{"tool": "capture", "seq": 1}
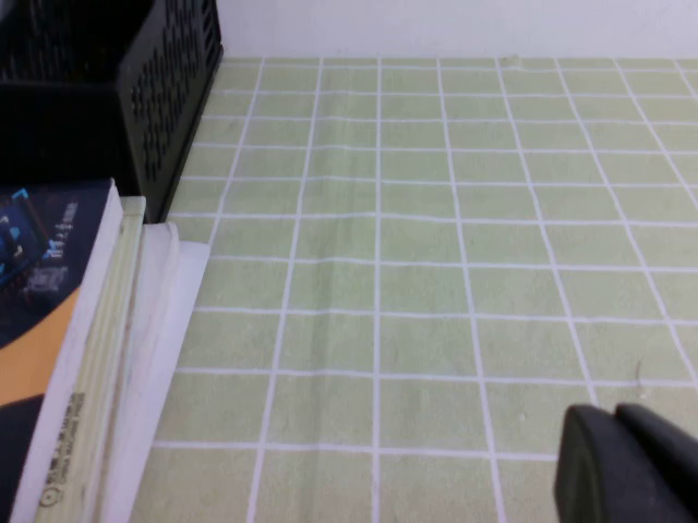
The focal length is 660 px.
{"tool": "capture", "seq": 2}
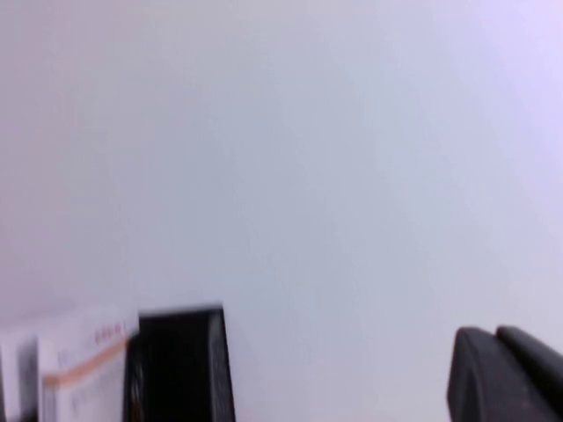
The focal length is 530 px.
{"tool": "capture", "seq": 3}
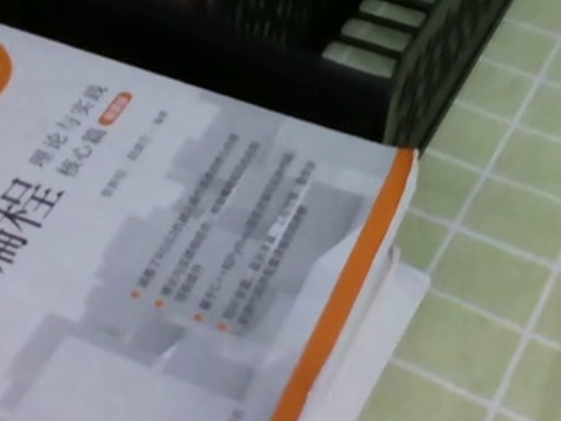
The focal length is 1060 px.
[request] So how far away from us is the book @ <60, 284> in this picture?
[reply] ~32.8 cm
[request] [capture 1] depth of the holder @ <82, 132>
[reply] ~29.3 cm
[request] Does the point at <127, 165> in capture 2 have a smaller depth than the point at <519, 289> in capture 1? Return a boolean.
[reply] false
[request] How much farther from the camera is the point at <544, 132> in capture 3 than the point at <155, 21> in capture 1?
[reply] 13.5 cm
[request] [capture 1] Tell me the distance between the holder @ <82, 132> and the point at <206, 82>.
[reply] ~18.3 cm
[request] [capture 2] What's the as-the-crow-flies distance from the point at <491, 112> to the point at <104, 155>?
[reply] ~38.7 cm
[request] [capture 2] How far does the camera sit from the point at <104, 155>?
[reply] ~52.6 cm
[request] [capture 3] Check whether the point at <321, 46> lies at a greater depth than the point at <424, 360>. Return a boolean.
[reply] true
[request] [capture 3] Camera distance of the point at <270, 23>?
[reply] ~45.5 cm
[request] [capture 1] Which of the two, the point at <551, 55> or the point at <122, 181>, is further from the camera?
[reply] the point at <551, 55>
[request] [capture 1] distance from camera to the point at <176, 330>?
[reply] ~28.8 cm
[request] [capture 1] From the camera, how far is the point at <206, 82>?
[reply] ~46.1 cm
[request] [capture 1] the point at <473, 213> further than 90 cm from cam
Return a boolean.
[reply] false
